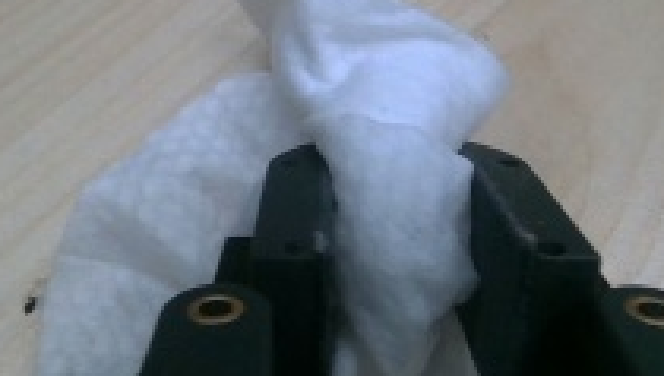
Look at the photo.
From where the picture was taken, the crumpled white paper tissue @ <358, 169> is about 0.087 m away.
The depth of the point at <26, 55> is 0.137 m.
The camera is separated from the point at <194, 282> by 0.096 m.
